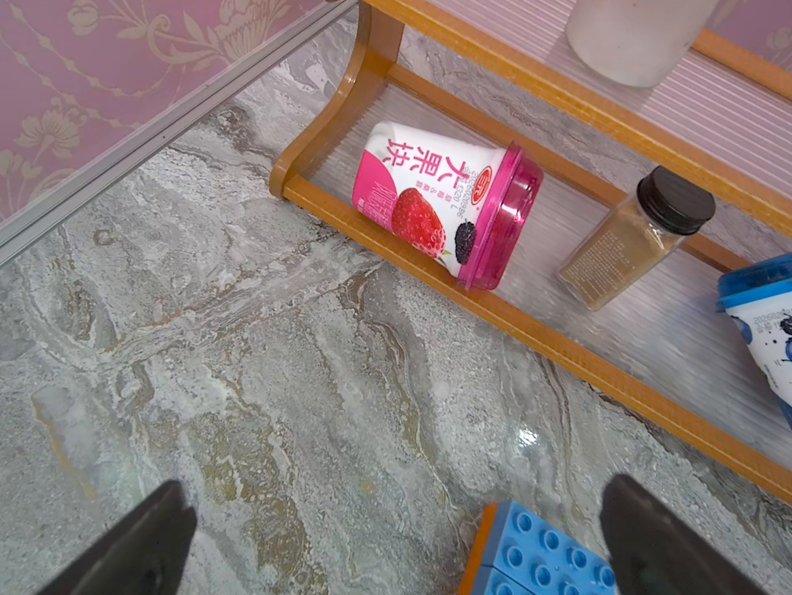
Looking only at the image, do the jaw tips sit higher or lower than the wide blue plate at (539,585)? In the image, the jaw tips appear higher than the wide blue plate at (539,585).
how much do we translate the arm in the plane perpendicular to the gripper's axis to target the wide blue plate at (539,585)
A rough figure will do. 7 cm right and 14 cm down in the end effector's frame.
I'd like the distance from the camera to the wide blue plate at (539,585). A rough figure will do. Maybe 21 cm.
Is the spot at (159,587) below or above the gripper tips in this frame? The spot at (159,587) appears below the gripper tips in the frame.
